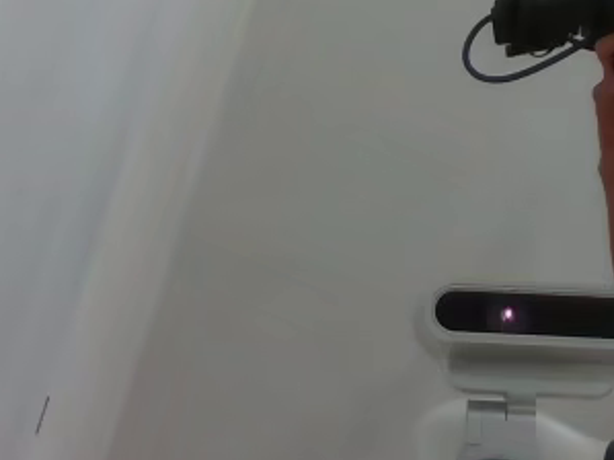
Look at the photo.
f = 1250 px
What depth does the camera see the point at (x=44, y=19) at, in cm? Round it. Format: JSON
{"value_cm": 98}
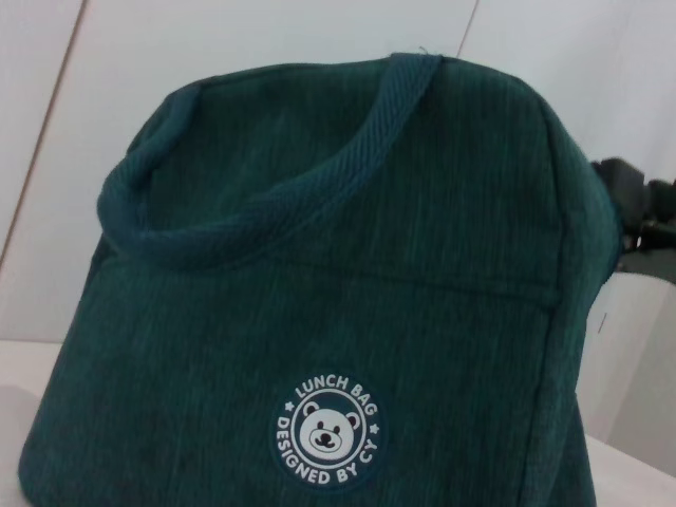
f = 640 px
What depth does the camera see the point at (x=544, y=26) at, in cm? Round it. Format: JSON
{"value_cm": 74}
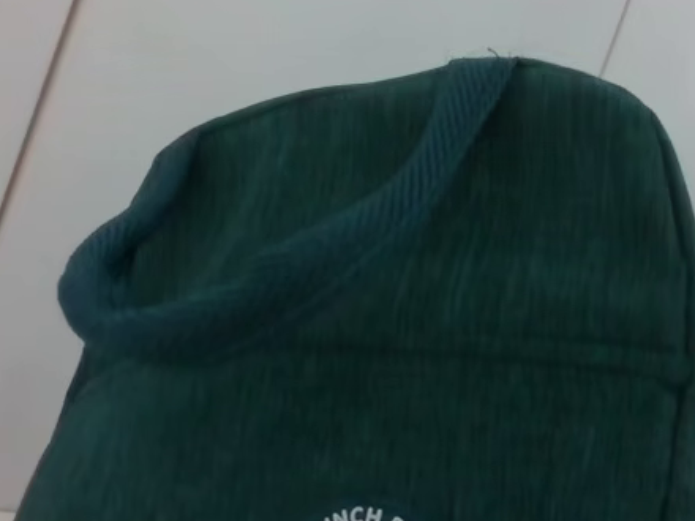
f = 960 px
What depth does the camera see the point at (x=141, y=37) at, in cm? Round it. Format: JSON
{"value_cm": 45}
